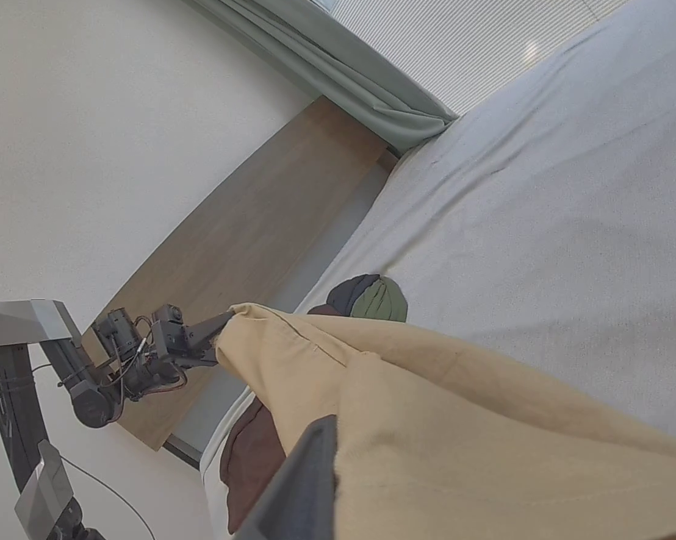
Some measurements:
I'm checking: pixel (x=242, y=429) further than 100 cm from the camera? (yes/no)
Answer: no
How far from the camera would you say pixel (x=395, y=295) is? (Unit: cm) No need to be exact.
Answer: approx. 54 cm
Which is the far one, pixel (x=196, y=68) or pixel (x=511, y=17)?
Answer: pixel (x=196, y=68)
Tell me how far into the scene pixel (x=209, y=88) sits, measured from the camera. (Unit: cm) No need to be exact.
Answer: approx. 116 cm
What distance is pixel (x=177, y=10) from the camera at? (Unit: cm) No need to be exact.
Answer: approx. 115 cm
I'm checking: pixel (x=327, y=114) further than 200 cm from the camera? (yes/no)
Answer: no
